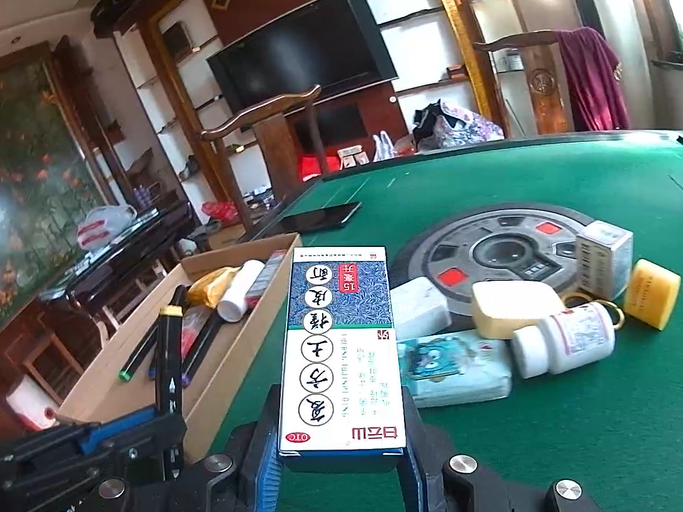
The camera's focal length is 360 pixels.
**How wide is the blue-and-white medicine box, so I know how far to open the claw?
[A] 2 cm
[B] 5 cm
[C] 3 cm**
C

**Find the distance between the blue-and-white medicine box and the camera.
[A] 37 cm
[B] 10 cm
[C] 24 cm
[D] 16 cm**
B

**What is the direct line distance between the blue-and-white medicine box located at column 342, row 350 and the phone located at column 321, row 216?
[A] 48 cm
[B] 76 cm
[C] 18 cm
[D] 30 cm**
A

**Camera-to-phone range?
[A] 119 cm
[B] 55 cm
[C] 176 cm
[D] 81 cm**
B

